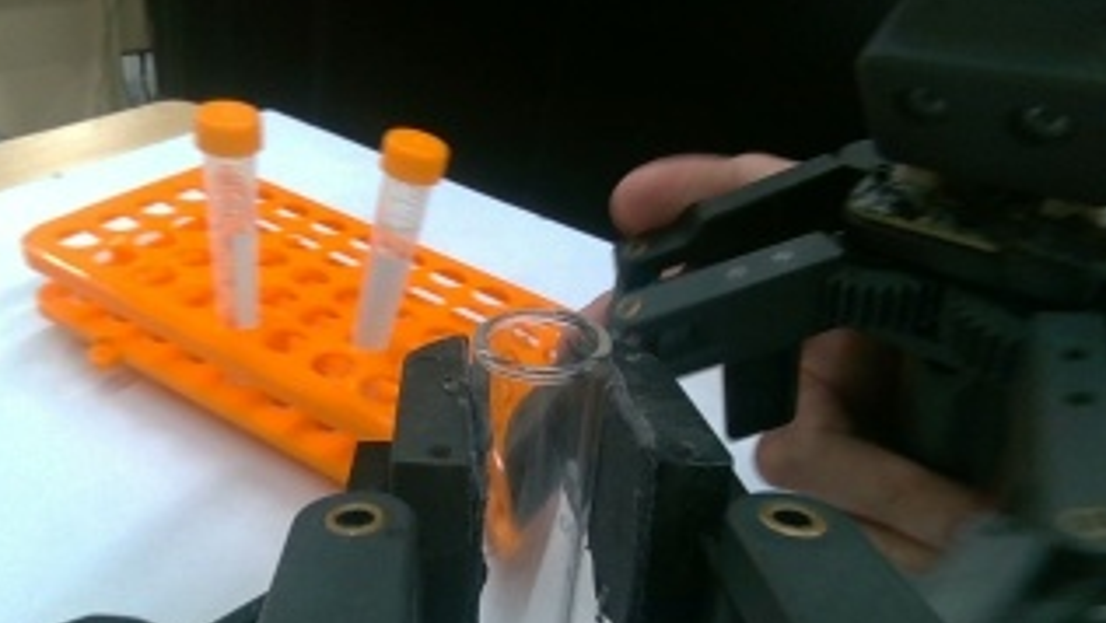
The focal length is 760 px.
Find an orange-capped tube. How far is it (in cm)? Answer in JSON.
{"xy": [414, 152], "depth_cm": 24.5}
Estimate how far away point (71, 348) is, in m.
0.34
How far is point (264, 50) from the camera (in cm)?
138.2
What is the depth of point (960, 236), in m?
0.14
